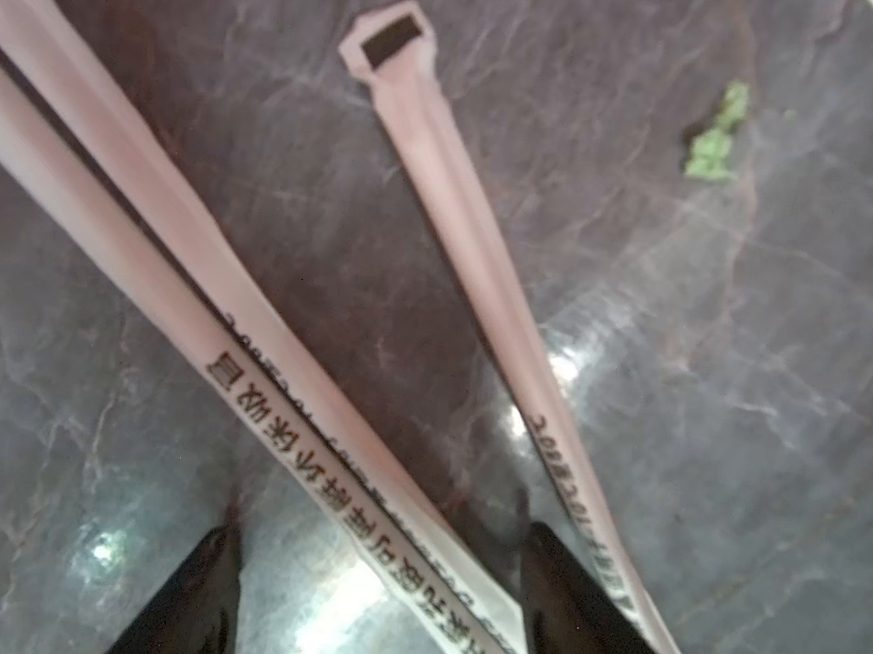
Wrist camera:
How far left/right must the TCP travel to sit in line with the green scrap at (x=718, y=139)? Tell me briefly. Roughly 6.2 cm right for the green scrap at (x=718, y=139).
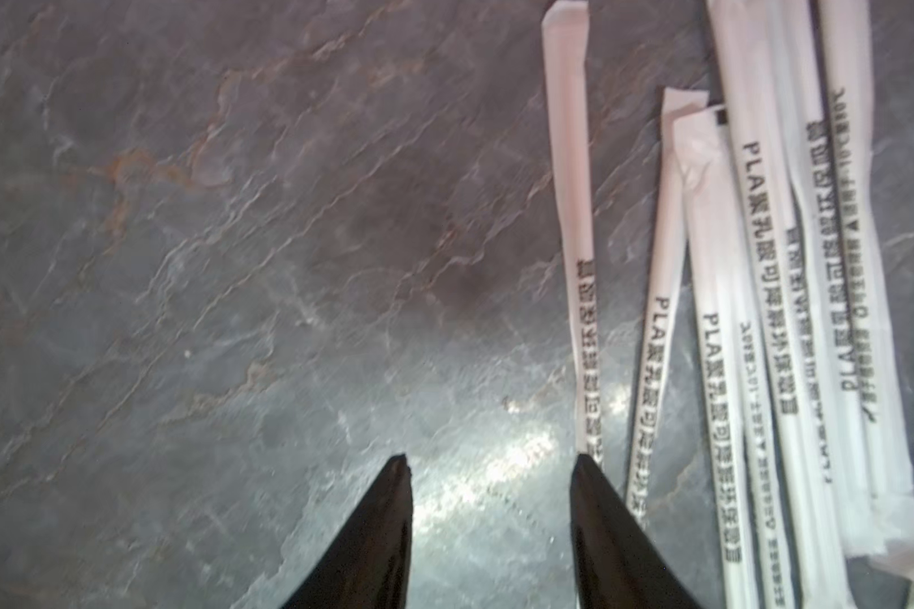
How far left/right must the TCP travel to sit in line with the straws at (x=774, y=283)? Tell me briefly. Roughly 10.2 cm right for the straws at (x=774, y=283).
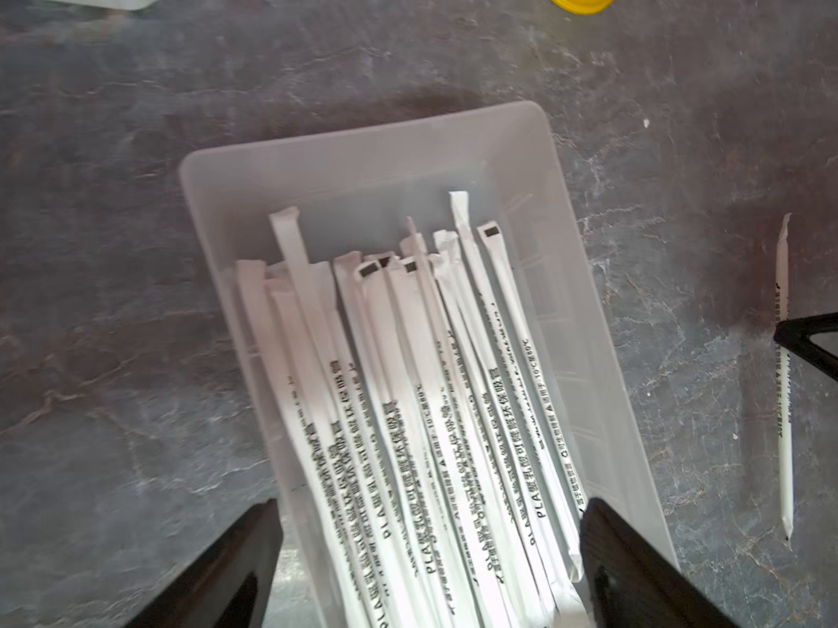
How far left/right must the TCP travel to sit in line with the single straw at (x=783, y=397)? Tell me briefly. Roughly 31.1 cm right for the single straw at (x=783, y=397).
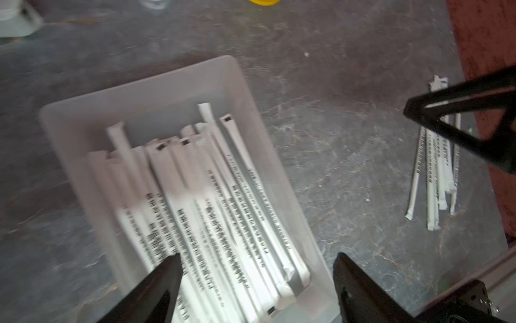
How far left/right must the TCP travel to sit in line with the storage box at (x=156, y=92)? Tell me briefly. Roughly 11.0 cm left for the storage box at (x=156, y=92).
